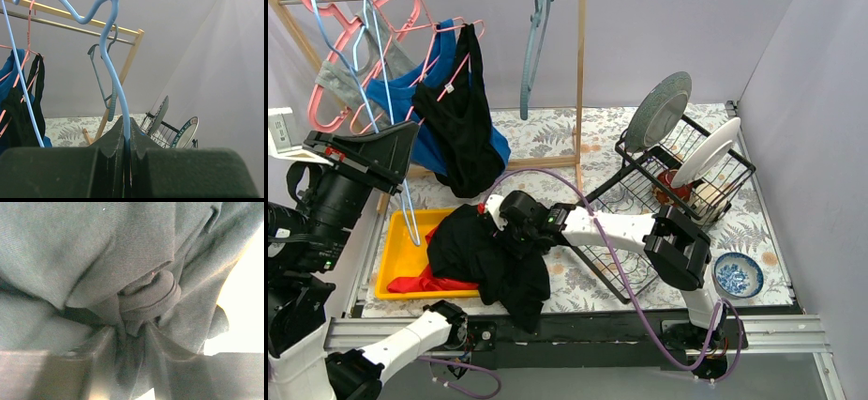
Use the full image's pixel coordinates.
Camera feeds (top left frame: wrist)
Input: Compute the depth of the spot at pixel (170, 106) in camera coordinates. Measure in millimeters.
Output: About 1140 mm from the camera.
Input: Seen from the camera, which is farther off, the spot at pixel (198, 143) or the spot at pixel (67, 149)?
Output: The spot at pixel (198, 143) is farther.
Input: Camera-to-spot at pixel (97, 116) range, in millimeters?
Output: Somewhere near 1038 mm.
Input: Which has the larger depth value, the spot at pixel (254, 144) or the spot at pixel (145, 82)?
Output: The spot at pixel (145, 82) is further away.
